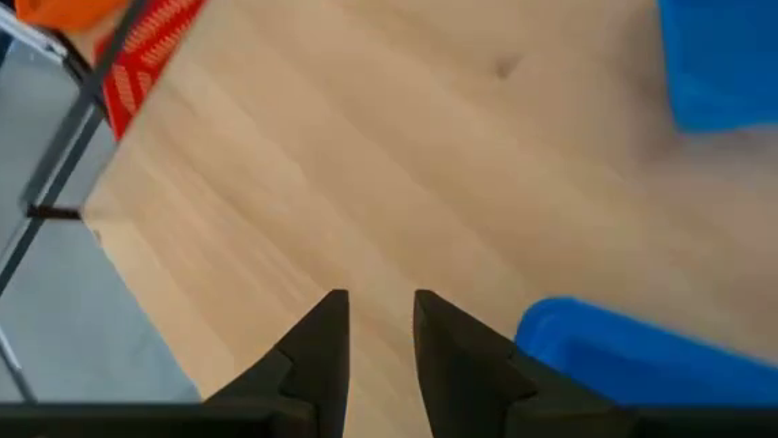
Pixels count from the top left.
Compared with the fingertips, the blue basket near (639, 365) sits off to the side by 8.9cm right.
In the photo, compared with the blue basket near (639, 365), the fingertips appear higher.
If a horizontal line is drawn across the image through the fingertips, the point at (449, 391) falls below it.
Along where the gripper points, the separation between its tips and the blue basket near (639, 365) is 2.6cm.
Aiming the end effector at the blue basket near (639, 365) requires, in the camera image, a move down.
